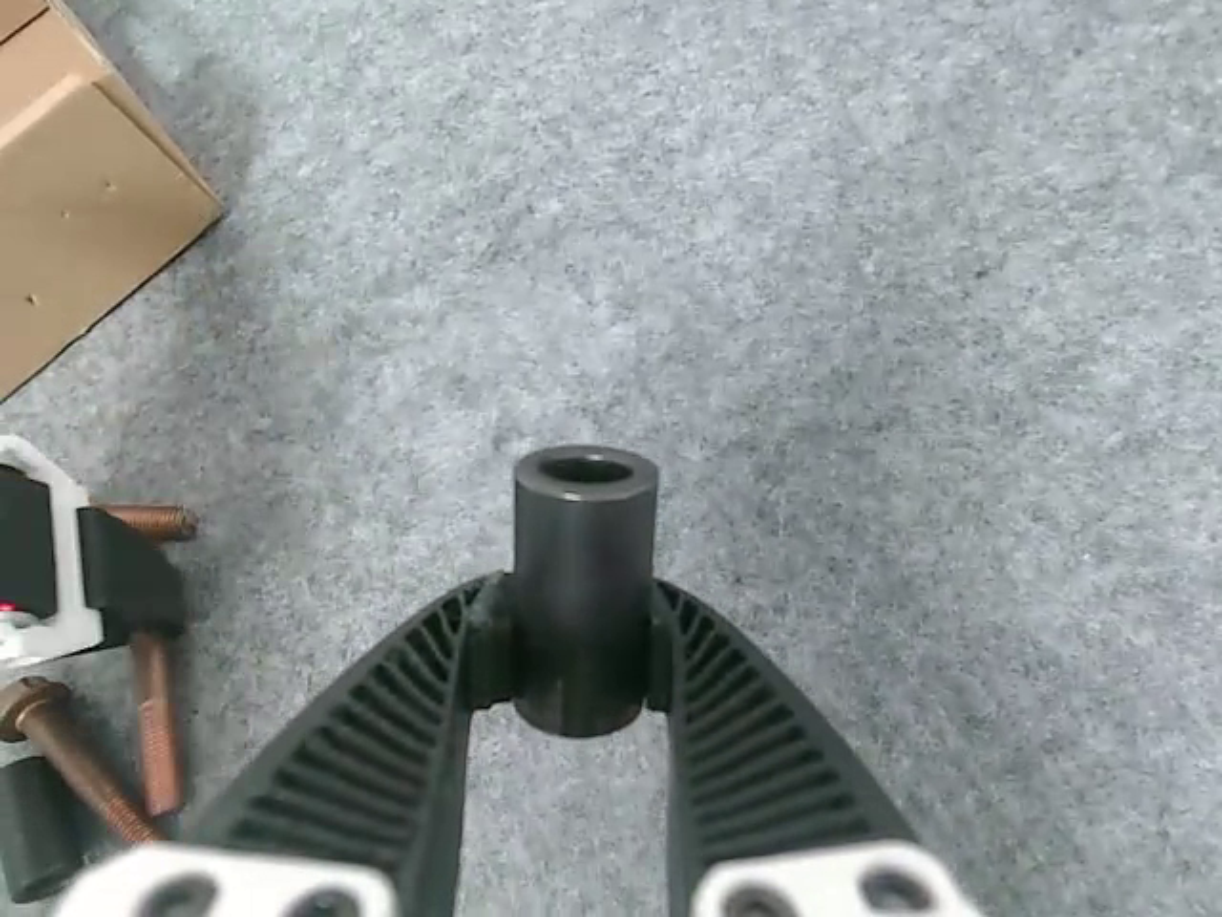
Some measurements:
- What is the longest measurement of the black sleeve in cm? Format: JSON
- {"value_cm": 4.1}
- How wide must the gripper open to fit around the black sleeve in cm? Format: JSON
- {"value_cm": 1.8}
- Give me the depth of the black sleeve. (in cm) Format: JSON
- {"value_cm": 11.1}
